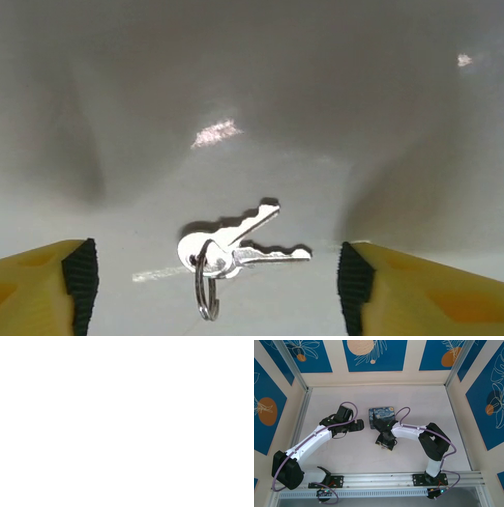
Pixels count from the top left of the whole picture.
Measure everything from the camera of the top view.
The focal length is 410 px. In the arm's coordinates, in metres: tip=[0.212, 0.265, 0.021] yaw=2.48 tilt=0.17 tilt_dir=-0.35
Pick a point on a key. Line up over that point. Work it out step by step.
Key: at (220, 251)
Spot straight below the gripper: (224, 235)
Gap right in the picture ≈ -0.001 m
Gap up in the picture ≈ -0.006 m
Picture right, in the arm's axes = (cos(yaw), sin(yaw)) = (cos(2.48), sin(2.48)) = (-0.789, 0.614)
Picture up, in the arm's axes = (-sin(yaw), cos(yaw)) = (-0.614, -0.789)
Move = gap right · picture right + gap up · picture up = -0.001 · (-0.789, 0.614) + (-0.006) · (-0.614, -0.789) = (0.004, 0.004) m
Goal = tip + move = (0.212, 0.265) + (0.004, 0.004) = (0.216, 0.269) m
Length of the move = √(0.004² + 0.004²) = 0.006 m
Already lined up (within 0.02 m)? 0.006 < 0.02, so yes
